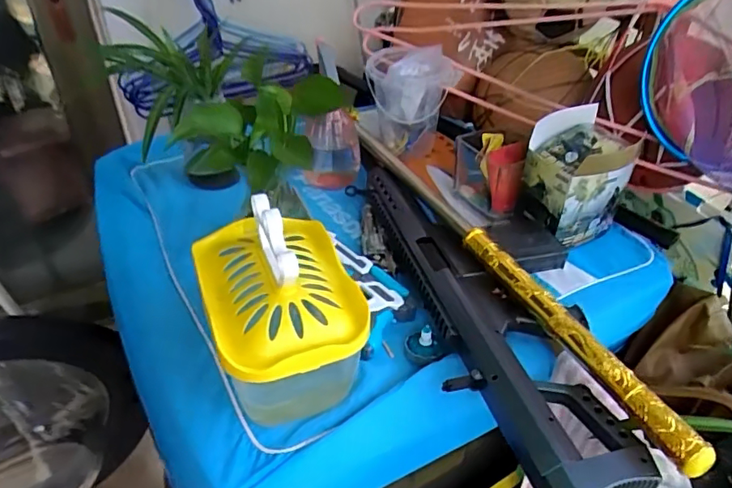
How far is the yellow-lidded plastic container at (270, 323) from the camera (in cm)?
46.4
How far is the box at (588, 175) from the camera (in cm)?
68.8
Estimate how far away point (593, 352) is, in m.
0.474
